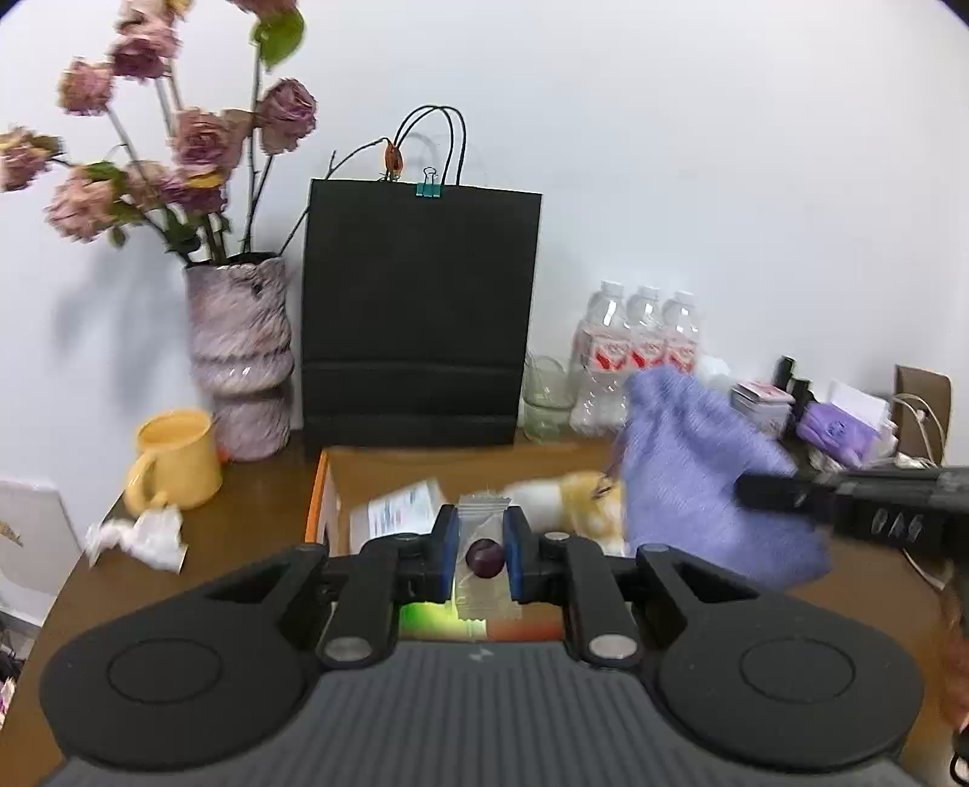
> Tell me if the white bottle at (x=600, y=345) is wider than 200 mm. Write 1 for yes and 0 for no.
0
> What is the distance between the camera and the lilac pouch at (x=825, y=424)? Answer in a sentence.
It's 583 mm away.
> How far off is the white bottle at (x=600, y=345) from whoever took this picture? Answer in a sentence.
It's about 604 mm away.
